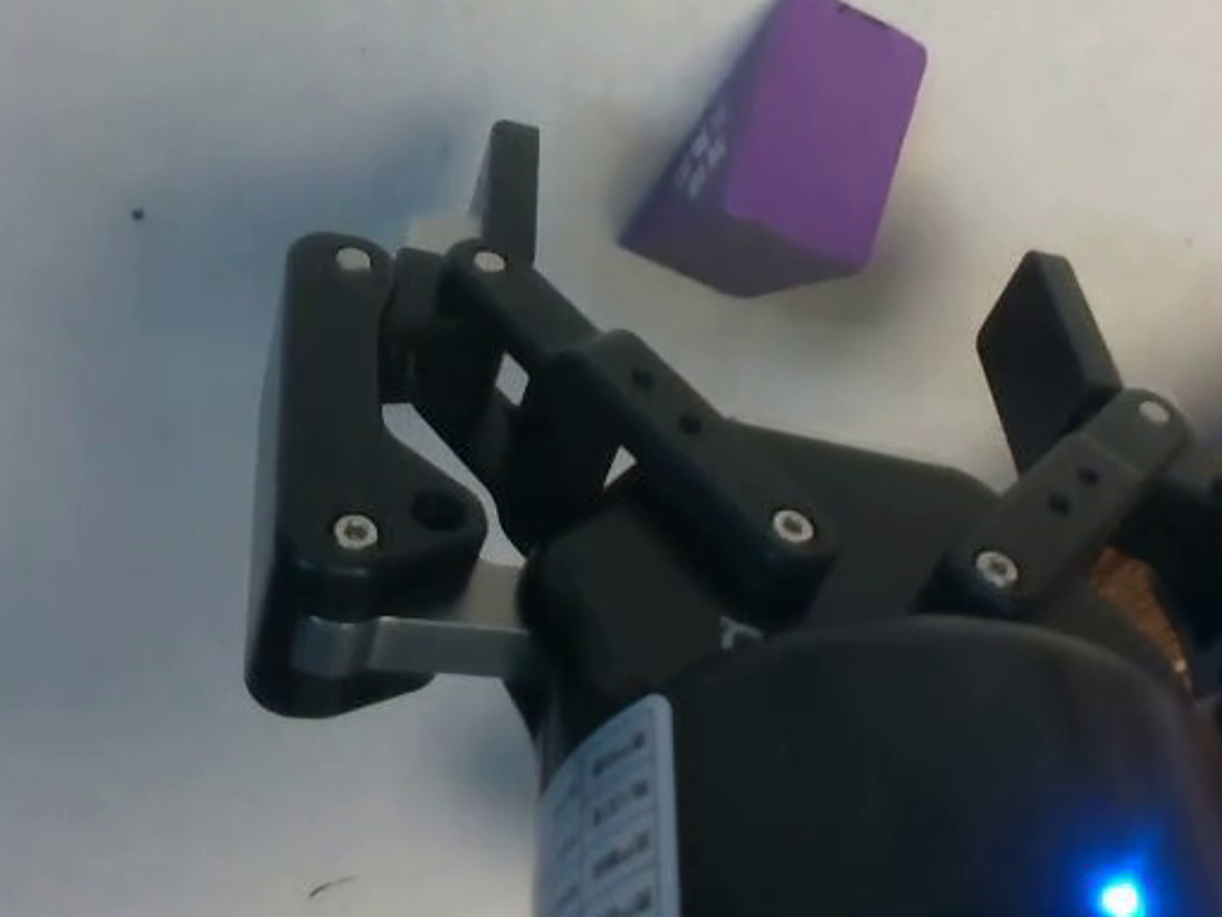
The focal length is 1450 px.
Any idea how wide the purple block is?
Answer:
roughly 3.4 cm
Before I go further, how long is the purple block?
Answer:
roughly 5.6 cm
